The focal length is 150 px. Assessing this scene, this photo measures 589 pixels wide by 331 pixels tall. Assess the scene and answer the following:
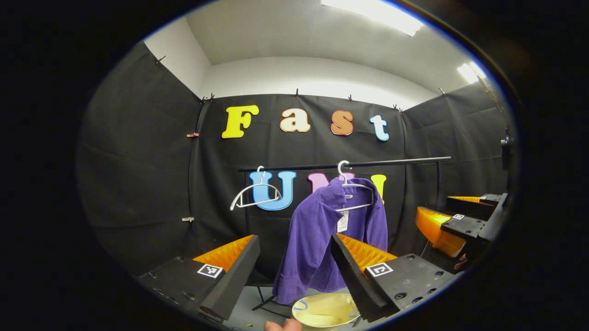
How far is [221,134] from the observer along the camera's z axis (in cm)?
104.6

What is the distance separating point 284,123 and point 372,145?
75.7 centimetres

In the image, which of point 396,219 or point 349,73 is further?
point 349,73

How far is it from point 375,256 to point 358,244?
0.095ft

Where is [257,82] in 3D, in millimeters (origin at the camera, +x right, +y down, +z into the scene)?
(-424, -1134, 1414)

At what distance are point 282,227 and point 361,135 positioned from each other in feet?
3.390

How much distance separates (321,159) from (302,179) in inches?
8.93

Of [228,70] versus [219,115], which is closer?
[219,115]

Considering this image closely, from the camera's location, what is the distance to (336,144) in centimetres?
109.3

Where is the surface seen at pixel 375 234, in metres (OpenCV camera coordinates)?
(0.321, 0.300, 0.463)

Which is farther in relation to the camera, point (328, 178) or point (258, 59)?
point (258, 59)

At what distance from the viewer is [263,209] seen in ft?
3.242

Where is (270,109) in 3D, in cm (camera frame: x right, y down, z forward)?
(-19.4, -53.4, 110.2)

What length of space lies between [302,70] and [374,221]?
1.927m

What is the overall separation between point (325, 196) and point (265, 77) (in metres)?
1.716

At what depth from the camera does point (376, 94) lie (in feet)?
4.769

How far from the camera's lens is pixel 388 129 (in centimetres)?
114.0

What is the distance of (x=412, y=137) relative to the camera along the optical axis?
1066 millimetres

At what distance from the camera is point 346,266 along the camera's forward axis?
0.086 metres

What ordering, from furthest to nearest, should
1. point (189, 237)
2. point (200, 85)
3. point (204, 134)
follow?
point (200, 85) > point (204, 134) > point (189, 237)

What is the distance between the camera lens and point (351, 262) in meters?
0.083

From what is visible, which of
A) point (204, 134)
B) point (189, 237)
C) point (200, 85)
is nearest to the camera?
point (189, 237)

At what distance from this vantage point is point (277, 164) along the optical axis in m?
1.052
